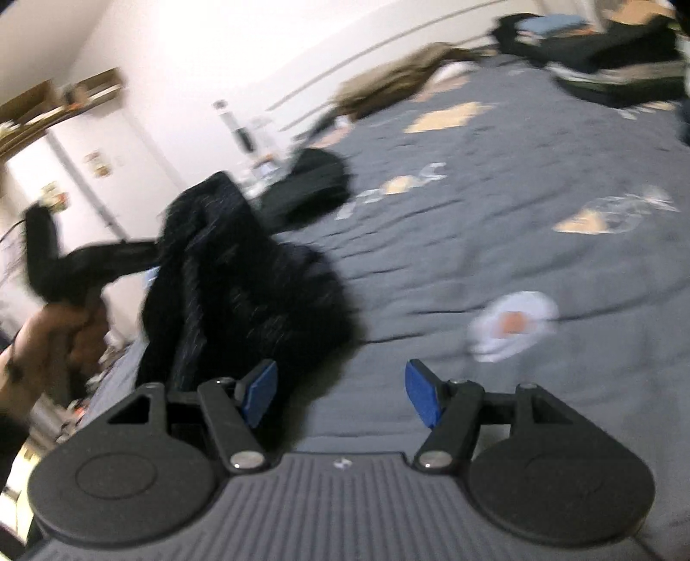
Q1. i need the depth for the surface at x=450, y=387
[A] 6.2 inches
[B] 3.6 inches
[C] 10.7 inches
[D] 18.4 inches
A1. B

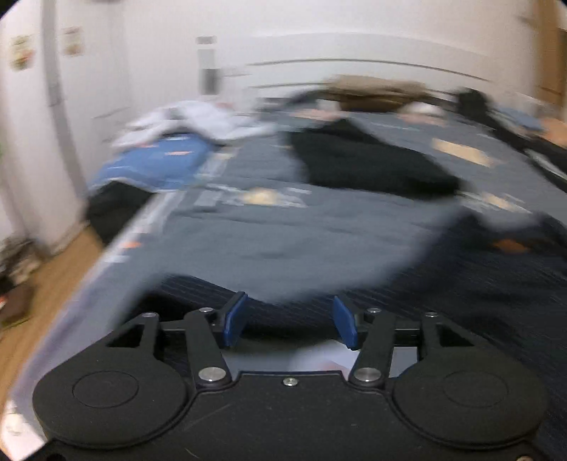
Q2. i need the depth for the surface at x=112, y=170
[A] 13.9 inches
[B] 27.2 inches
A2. B

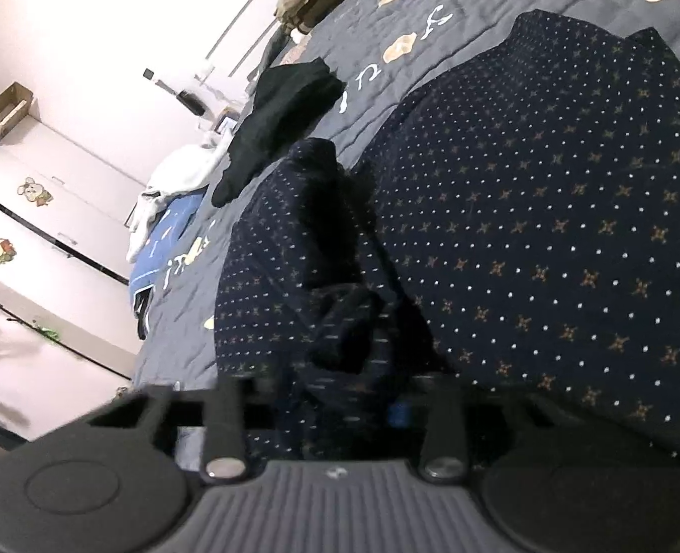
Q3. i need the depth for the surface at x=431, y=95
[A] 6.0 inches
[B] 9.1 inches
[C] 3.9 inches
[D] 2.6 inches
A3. B

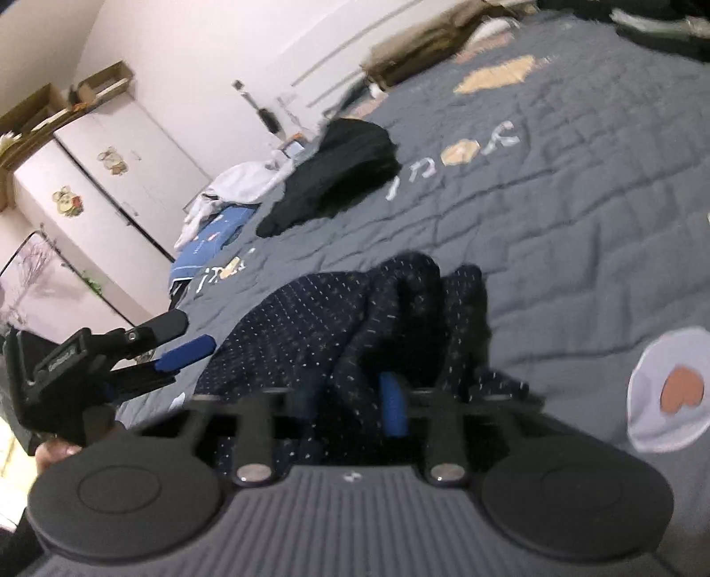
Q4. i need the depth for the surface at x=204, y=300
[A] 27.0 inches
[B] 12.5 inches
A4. A

